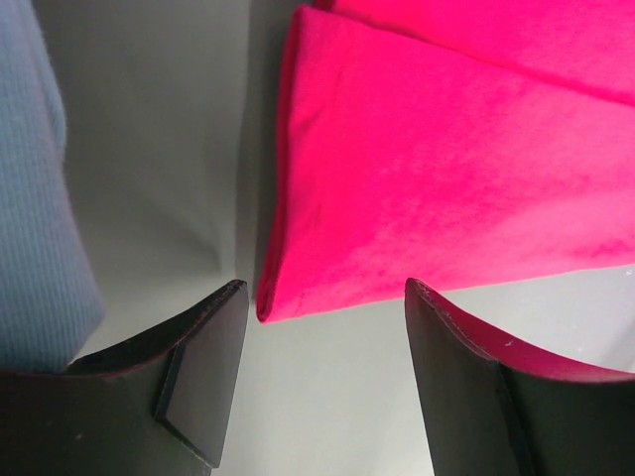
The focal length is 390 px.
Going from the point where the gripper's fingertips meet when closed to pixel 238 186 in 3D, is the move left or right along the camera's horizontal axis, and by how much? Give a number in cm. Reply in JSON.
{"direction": "left", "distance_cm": 3.1}

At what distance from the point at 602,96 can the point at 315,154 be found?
15.9 centimetres

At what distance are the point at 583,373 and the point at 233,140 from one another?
0.112 metres

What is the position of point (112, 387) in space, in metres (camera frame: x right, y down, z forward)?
(-0.031, 0.022, 0.057)

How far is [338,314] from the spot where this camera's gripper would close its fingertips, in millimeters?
57

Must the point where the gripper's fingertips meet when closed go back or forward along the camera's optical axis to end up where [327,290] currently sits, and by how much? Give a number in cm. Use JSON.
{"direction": "forward", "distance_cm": 2.9}

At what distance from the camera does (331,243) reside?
0.540ft

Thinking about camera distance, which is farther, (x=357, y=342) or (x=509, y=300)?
(x=509, y=300)

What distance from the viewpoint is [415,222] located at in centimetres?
18.1

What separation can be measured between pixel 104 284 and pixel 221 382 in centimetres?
5.9

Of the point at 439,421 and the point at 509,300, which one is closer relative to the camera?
the point at 439,421

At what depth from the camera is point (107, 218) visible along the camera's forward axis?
0.407 ft

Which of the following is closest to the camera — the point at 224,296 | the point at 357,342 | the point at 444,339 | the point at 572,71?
the point at 444,339

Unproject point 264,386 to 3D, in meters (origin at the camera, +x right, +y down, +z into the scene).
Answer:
(-0.031, 0.080, 0.208)

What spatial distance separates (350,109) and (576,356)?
420mm

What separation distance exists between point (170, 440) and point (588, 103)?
0.227m

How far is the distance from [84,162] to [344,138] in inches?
3.32

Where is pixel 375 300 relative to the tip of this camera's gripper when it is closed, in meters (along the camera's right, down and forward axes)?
(0.026, 0.013, 0.050)

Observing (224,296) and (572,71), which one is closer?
(224,296)

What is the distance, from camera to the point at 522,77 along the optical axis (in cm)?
16.3

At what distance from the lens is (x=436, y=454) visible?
10.7cm

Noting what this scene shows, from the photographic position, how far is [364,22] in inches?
4.86

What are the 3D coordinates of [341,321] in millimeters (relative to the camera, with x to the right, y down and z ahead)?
(10, 44, 206)

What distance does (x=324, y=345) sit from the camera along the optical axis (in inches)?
8.32

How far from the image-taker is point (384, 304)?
0.214m

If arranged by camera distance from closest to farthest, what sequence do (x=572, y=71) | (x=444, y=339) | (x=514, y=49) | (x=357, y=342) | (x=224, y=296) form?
(x=444, y=339) < (x=224, y=296) < (x=514, y=49) < (x=572, y=71) < (x=357, y=342)

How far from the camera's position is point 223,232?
0.146 meters
